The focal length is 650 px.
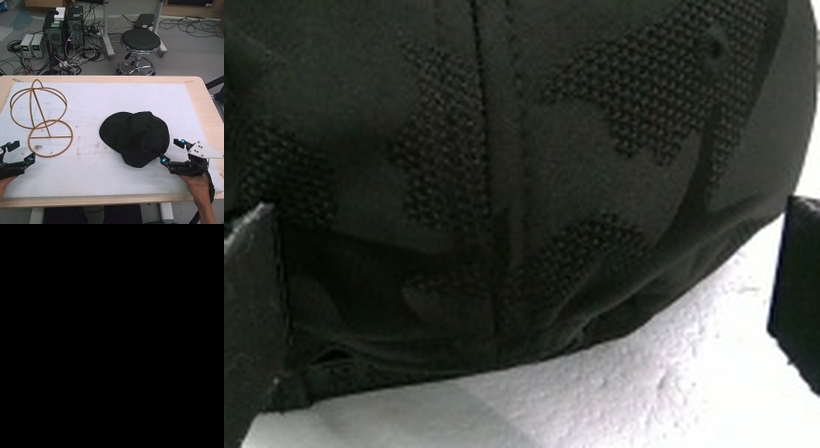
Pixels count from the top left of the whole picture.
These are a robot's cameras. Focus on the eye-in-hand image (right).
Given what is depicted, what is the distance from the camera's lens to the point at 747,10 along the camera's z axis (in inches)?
4.50

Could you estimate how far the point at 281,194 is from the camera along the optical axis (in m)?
0.09

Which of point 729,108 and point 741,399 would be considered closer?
point 729,108

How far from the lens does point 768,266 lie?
19.7 cm

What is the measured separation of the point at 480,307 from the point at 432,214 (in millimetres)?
18

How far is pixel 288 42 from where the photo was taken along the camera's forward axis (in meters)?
0.10

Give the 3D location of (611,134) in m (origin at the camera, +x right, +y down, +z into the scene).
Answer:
(0.013, -0.014, 0.101)

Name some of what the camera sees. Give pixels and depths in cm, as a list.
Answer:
- cap (456, 102): 9.3 cm

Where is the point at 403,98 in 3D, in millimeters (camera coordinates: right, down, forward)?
(-17, -18, 92)

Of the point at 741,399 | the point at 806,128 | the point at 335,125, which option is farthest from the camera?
the point at 741,399

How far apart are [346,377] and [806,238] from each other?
4.06 inches

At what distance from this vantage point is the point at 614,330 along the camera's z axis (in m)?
0.16

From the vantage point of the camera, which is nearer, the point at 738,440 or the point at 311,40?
the point at 311,40

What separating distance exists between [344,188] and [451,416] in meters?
0.08

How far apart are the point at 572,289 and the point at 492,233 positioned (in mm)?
19

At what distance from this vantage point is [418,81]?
0.303 ft

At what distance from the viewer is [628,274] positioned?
0.370ft

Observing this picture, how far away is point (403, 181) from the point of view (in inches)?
3.74
